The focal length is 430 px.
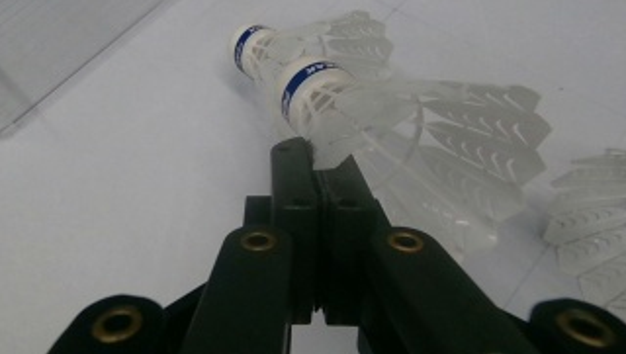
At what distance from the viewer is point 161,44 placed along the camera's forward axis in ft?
0.782

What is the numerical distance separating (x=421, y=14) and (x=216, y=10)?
0.117 metres

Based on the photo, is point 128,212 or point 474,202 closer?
point 474,202

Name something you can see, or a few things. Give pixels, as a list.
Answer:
- shuttlecock (378,122)

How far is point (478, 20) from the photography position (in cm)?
22.5

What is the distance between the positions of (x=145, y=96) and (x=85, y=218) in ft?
0.236

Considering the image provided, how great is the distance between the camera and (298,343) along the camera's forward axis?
0.165m

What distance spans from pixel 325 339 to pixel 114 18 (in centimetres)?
22.2

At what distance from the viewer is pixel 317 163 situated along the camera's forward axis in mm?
102

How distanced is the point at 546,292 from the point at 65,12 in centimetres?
30.1

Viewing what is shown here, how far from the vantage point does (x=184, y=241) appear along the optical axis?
7.32 inches

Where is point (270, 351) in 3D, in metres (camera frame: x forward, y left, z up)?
(0.052, 0.005, -0.021)

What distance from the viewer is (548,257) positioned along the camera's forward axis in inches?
6.76

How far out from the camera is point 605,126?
0.635ft

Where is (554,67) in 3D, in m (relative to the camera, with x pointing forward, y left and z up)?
(0.209, -0.113, 0.052)

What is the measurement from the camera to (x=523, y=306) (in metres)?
0.165

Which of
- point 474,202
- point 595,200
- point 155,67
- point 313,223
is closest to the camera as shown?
point 313,223

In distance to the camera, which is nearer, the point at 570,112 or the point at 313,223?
the point at 313,223
